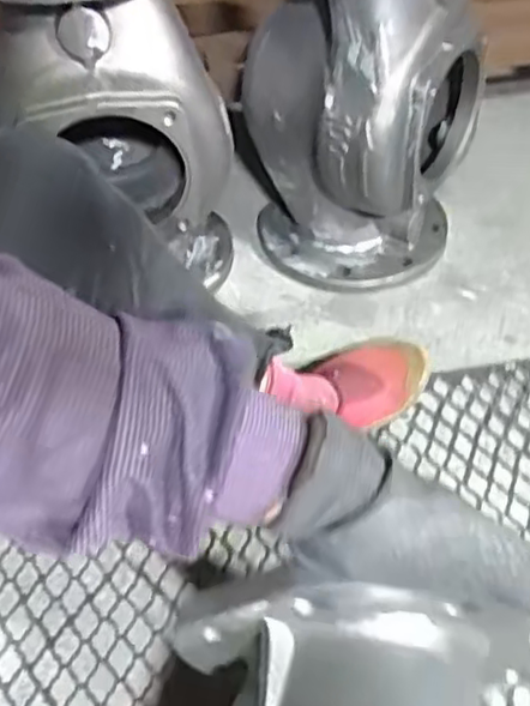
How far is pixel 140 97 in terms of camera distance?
0.667m

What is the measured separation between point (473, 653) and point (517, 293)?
53.8 centimetres

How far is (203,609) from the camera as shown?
16.11 inches

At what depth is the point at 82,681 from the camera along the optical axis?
0.599 metres

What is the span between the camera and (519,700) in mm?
573

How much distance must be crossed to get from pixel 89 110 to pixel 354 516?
18.95 inches

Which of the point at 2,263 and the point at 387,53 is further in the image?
the point at 387,53

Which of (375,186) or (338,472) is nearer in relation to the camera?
(338,472)

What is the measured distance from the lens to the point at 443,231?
919 mm

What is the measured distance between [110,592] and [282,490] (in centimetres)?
36.2

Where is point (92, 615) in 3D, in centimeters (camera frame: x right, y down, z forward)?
(-13.4, 20.4, 63.6)

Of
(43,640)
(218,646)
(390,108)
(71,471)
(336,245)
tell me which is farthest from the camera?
(336,245)

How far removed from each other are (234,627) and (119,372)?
174 millimetres

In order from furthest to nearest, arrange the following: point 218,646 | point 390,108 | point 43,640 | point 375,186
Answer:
point 375,186 → point 390,108 → point 43,640 → point 218,646

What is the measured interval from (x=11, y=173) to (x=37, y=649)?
1.280ft

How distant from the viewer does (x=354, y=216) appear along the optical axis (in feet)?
2.902

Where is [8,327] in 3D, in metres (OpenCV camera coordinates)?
(-0.091, -0.009, 0.286)

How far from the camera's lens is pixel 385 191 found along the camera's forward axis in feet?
2.569

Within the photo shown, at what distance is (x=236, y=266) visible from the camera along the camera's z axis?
36.32 inches

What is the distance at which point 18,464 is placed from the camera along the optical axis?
0.291m

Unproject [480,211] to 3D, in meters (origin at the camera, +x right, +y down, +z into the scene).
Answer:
(0.277, -0.182, 1.022)

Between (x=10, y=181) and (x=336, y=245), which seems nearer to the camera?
(x=10, y=181)

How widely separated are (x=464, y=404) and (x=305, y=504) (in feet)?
1.500
